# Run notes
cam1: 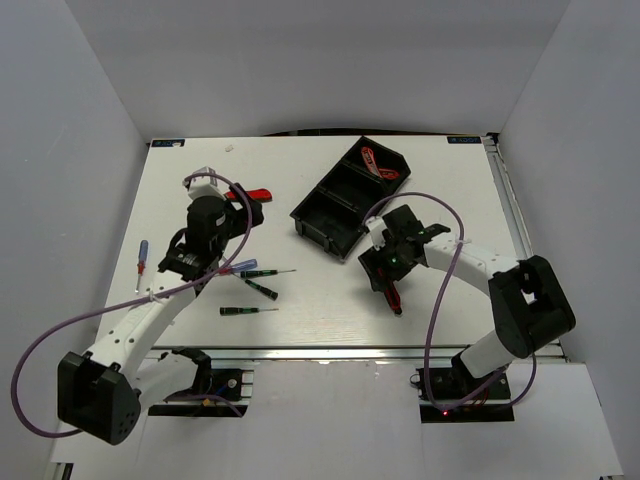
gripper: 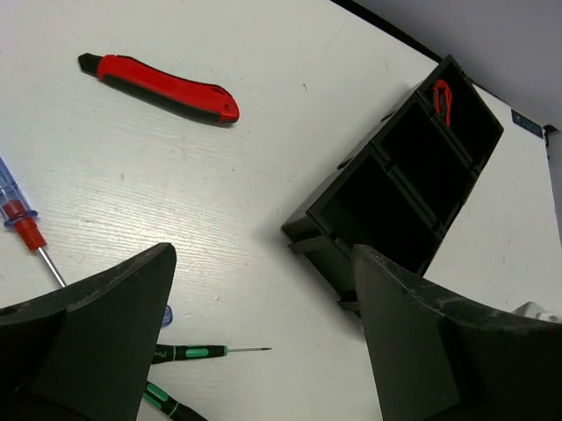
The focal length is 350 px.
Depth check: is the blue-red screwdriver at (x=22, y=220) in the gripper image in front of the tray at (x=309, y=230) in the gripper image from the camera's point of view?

Yep.

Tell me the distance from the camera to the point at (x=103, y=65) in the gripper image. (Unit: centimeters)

~32.5cm.

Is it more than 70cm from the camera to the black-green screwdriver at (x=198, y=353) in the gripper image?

Nope.

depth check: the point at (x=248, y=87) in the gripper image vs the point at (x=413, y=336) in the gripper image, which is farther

The point at (x=248, y=87) in the gripper image.

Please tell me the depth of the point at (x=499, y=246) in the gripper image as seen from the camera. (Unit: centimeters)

~56.7cm.

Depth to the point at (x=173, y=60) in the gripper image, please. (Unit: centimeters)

~37.5cm.

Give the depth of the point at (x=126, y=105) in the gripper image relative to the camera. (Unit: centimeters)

~34.1cm.

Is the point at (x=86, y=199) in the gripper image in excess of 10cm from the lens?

Yep.

